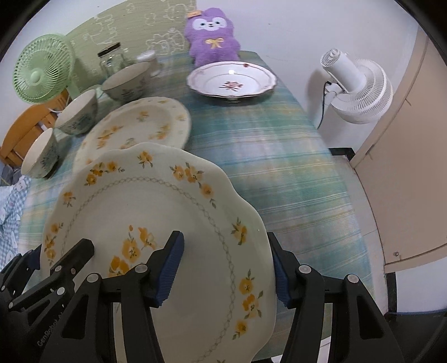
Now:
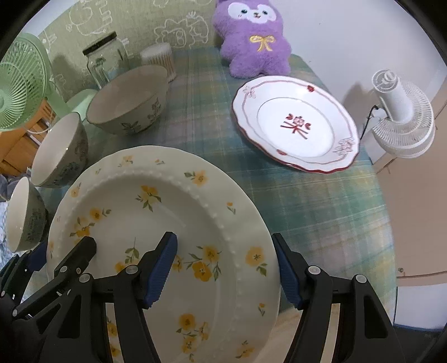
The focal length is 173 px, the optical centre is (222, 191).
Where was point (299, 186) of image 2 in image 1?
[226, 113]
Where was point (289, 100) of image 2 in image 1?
[231, 75]
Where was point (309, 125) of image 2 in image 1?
[241, 85]
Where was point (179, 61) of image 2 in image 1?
[163, 63]
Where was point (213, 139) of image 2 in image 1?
[175, 98]
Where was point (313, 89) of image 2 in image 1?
[248, 65]
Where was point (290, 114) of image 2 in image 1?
[228, 82]
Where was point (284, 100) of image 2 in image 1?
[226, 75]
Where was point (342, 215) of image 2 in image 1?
[261, 126]
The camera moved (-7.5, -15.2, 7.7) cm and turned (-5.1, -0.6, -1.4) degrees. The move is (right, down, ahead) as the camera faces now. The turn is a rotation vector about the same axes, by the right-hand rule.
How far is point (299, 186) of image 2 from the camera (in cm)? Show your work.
Match in image 1: (226, 113)
Lens distortion: too large to triangulate
Estimated depth ≈ 18.3 cm
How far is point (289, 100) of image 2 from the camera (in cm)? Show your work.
Match in image 1: (231, 75)
Lens distortion: too large to triangulate
Estimated depth ≈ 22.5 cm
